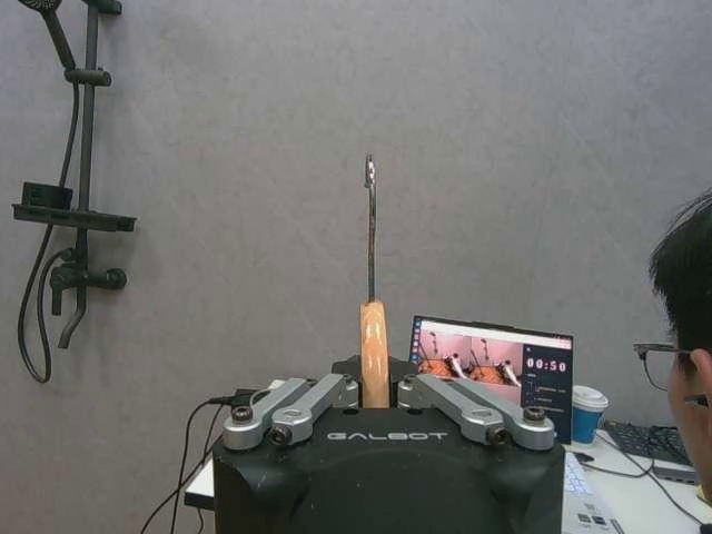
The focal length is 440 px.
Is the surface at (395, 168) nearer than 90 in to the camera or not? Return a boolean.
True

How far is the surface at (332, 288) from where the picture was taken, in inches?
Around 46.8 in.

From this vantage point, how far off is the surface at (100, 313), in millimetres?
The surface at (100, 313) sits about 1277 mm away.

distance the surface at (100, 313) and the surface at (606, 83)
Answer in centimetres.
I get 149.6 cm.

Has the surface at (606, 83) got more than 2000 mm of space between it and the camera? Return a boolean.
False

